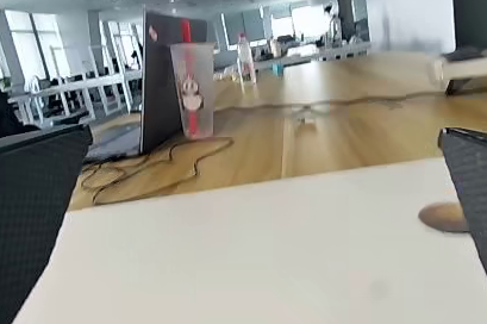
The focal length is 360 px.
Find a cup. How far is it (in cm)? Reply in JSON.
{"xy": [192, 60], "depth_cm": 61.2}
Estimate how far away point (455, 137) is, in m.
0.084
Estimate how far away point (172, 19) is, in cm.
60.0
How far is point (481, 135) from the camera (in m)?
0.076
